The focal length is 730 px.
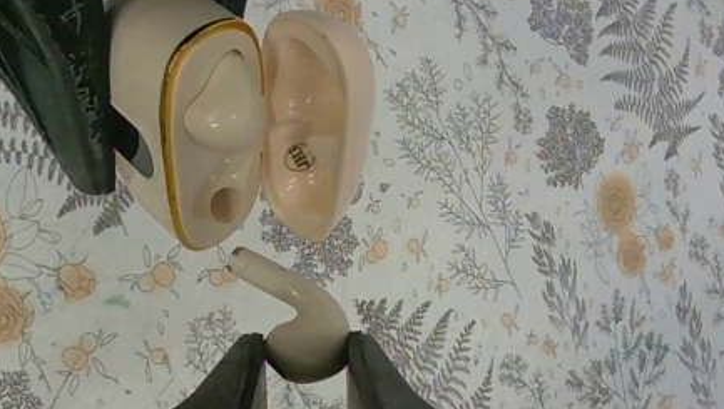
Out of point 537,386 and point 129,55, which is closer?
point 129,55

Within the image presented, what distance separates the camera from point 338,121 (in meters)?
0.135

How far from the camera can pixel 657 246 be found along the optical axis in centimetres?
55.8

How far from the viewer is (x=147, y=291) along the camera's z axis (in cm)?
36.7

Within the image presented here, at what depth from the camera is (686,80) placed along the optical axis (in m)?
0.579

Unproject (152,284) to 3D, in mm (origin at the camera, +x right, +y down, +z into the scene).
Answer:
(-109, 42, 369)

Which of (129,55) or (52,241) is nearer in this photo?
(129,55)

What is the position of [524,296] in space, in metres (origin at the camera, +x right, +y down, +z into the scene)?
(0.108, 0.062, 0.492)

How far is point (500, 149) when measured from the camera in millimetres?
487

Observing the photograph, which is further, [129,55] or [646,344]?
[646,344]

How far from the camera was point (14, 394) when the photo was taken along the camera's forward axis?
332 mm

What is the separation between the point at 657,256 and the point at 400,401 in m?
0.505

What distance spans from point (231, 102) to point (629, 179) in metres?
0.473

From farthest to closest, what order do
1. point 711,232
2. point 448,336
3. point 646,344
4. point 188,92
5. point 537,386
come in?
point 711,232 → point 646,344 → point 537,386 → point 448,336 → point 188,92

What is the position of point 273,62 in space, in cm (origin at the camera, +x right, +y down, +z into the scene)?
(-1.7, -2.7, 13.8)

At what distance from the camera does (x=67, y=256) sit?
1.144 feet

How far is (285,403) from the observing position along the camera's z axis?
402 mm

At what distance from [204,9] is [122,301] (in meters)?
0.267

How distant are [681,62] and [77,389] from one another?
0.491m

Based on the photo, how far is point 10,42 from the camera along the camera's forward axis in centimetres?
13.9

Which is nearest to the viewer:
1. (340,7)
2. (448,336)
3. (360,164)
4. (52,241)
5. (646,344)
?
(360,164)

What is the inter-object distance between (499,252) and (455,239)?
0.119 feet
